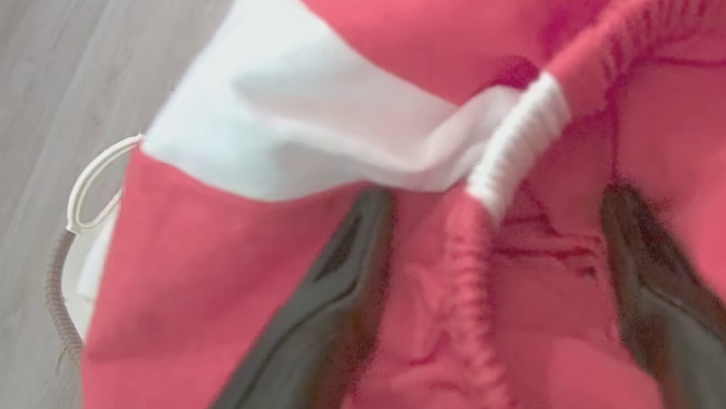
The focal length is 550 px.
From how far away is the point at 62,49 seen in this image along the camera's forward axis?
3.801 feet

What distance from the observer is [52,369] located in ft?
2.816

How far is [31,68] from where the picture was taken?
3.908 ft

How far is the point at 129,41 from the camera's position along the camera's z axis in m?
1.055

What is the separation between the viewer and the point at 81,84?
1083 millimetres

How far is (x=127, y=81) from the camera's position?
1.013 metres
